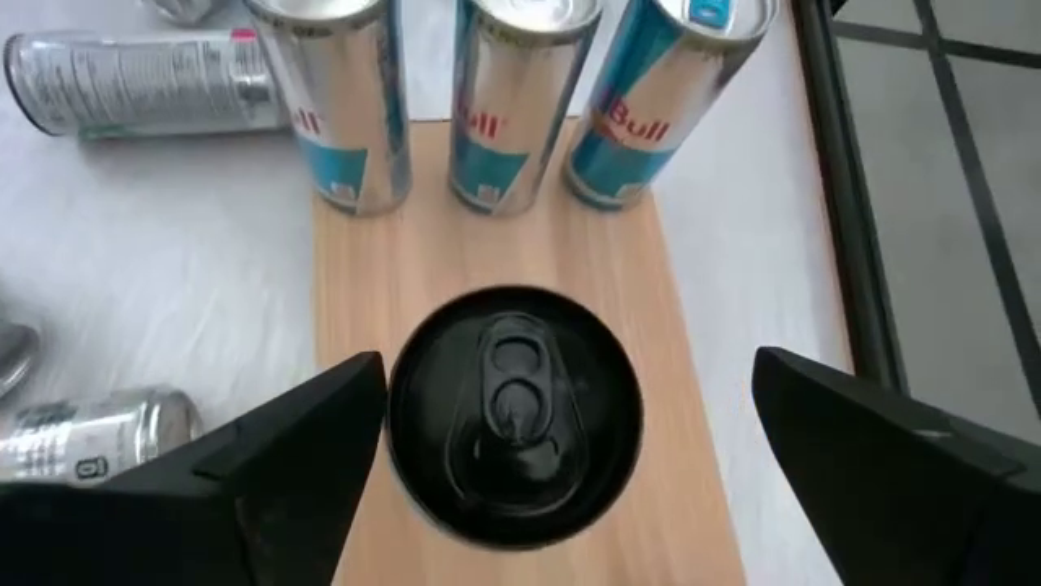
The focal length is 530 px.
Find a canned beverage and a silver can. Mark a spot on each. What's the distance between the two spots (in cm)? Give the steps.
Canned beverage: at (685, 43), depth ≈ 19.2 cm
Silver can: at (103, 87), depth ≈ 27.9 cm
Offset in the image plane ≈ 28.3 cm
Depth offset = 27.9 - 19.2 = 8.7 cm
Distance = √(offset in the image plane² + depth offset²) = √(28.3² + 8.7²) = 29.6 cm
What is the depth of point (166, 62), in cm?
28.5
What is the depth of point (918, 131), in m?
1.609
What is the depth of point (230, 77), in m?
0.293
